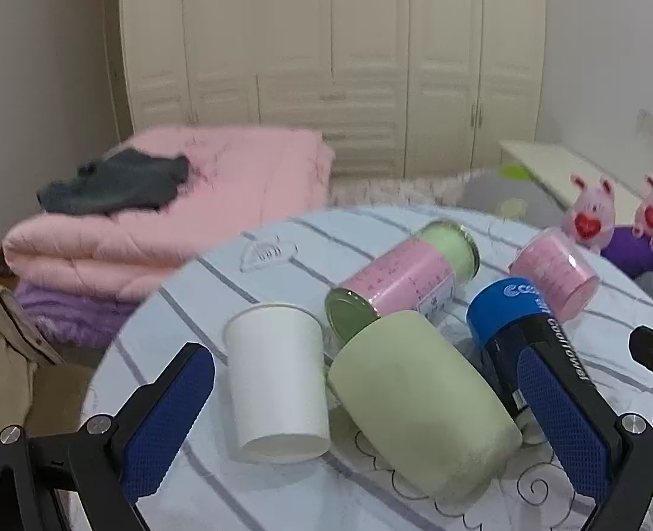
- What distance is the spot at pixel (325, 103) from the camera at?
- 175.2 centimeters
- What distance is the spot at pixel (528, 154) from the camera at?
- 136.2 centimeters
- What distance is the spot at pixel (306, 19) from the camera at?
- 150.6 centimeters
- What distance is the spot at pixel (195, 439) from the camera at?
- 21.6 centimeters
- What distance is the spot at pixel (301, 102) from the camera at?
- 175.4 centimeters
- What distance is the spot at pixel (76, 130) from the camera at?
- 241.1 centimeters
